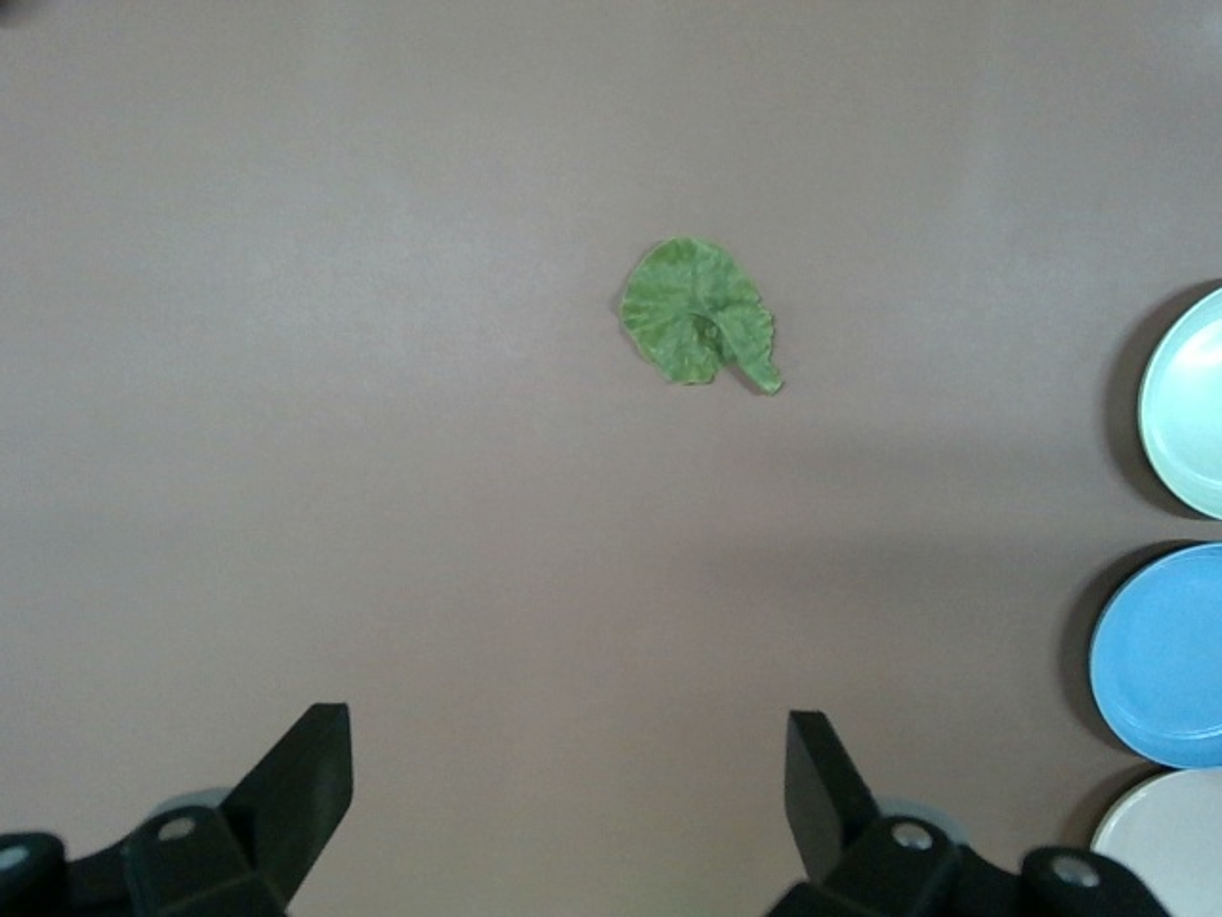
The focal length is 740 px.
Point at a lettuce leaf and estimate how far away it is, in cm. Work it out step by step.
Position in the image: (694, 316)
Edge pixels: (644, 258), (763, 390)
Span in the image = sqrt((763 - 644)^2 + (390 - 258)^2) = 178 px
True span: about 14.4 cm
Distance from the camera = focal length * true span / span in the image = 740 * 14.4 / 178 = 59.9 cm
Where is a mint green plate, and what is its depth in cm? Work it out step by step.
Position in the image: (1180, 386)
Edge pixels: (1179, 318), (1179, 499)
Span in the image = 499 - 318 = 181 px
True span: about 14.5 cm
Distance from the camera = focal length * true span / span in the image = 740 * 14.5 / 181 = 59.3 cm
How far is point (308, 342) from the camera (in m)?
0.610
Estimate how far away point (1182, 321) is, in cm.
57.6
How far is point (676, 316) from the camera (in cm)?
59.7
